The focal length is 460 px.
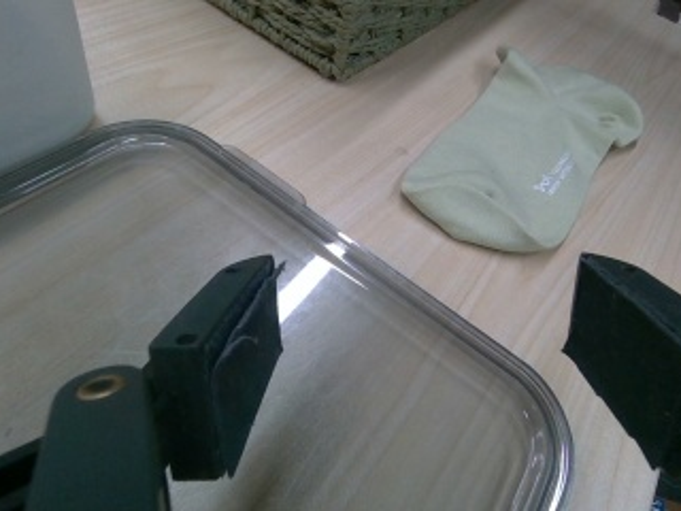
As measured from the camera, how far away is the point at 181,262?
16.2 cm

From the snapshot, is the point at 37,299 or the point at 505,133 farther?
the point at 505,133

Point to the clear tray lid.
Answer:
(377, 320)

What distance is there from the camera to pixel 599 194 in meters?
0.23

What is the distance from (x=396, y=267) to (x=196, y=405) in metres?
0.12

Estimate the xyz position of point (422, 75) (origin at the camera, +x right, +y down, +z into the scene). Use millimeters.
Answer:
(47, -102, 258)

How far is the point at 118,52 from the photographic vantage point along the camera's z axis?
0.726 ft

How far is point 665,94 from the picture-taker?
0.31m

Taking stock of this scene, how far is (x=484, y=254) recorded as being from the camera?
0.625 feet

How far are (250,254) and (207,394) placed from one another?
10.4cm

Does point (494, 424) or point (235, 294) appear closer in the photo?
point (235, 294)

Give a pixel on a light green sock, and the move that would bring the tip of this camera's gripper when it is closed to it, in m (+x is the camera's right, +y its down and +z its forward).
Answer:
[526, 160], offset (0.076, -0.056, 0.117)

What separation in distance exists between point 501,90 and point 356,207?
0.14 meters

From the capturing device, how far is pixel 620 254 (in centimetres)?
20.5

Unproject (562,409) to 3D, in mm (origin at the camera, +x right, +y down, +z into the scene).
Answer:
(78, 54, 155)

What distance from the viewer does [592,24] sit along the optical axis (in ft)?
1.14

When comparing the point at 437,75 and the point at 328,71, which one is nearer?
the point at 328,71

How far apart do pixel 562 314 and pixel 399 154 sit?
0.333 ft

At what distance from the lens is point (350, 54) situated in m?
0.23
